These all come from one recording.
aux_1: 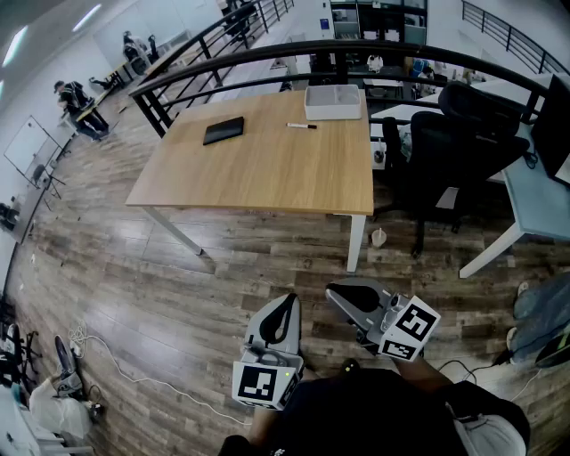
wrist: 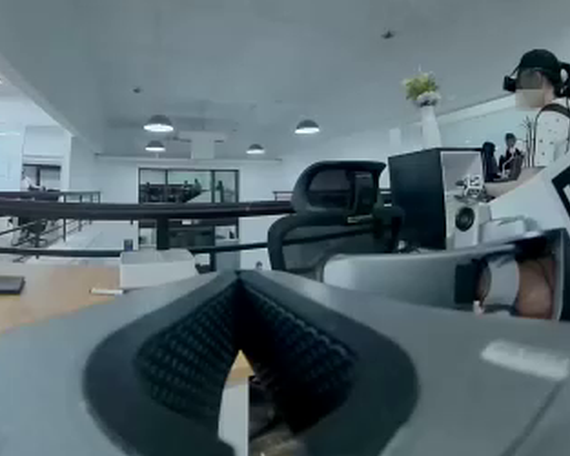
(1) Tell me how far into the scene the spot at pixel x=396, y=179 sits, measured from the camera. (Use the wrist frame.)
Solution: 1.53 m
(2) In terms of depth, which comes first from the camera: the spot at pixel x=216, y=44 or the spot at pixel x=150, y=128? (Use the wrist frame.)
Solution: the spot at pixel x=216, y=44
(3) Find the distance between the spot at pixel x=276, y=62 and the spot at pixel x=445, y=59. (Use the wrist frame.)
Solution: 3.27 m
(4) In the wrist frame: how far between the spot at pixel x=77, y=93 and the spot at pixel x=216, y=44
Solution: 2.55 m
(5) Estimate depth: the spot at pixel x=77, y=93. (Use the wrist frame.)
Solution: 3.35 m
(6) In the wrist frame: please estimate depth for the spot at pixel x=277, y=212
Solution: 1.58 m
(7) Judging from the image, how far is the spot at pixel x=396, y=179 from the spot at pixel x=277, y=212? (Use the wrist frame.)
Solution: 0.69 m
